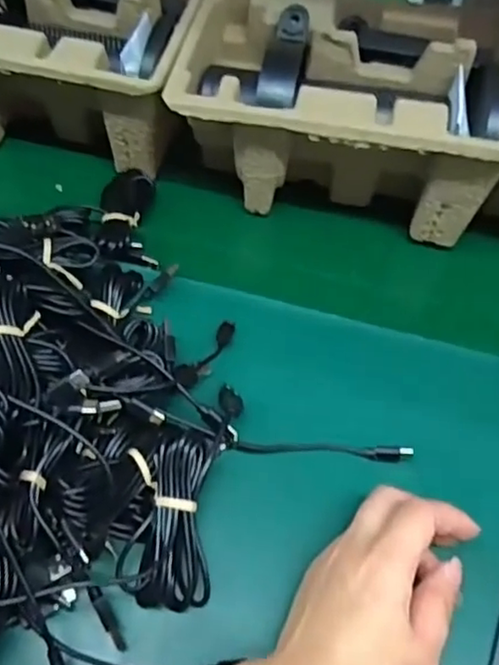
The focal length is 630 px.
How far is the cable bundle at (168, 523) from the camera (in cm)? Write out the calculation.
Endpoints: (191, 434), (166, 609)
Real size: about 9.6 cm
Size in pixels = sqrt((191 - 166)^2 + (609 - 434)^2) = 177 px
Depth = focal length * real size / size in pixels = 630 * 9.6 / 177 = 34.2 cm
